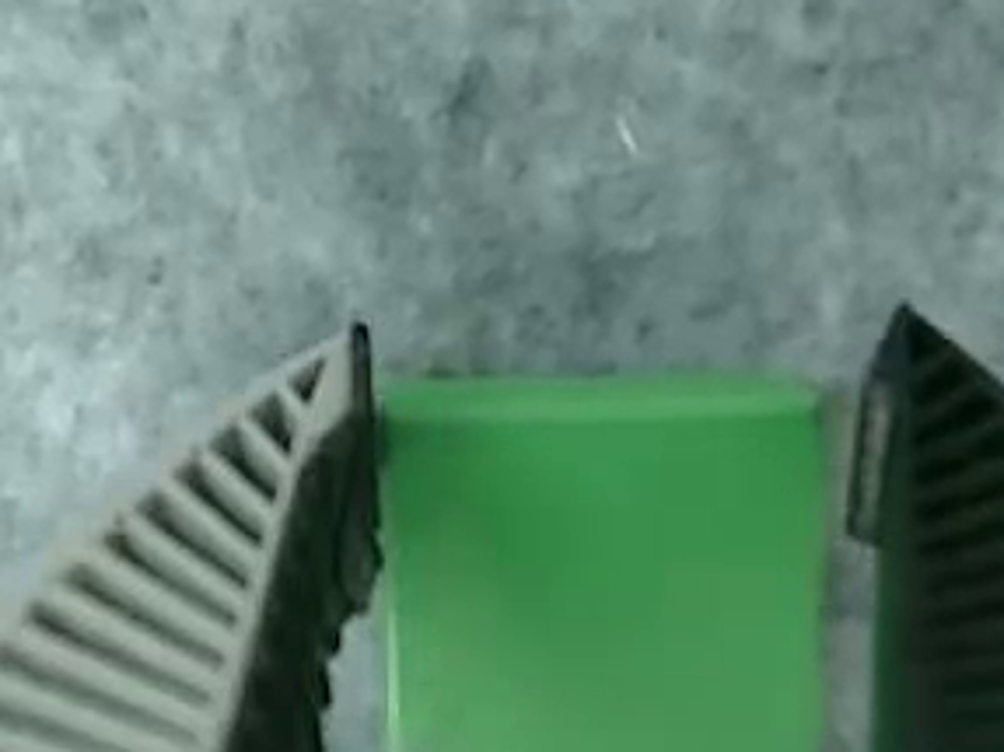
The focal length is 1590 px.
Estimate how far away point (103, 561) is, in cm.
9.8
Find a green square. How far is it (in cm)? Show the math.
Pixel: (603, 582)
Edge pixels: (391, 606), (818, 602)
Apparent span = sqrt((818 - 391)^2 + (606 - 602)^2) = 427 px
Real span ≈ 3.4 cm
Depth = focal length * real span / apparent span = 1590 * 3.4 / 427 = 12.7 cm
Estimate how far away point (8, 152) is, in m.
0.128
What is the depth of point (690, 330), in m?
0.137
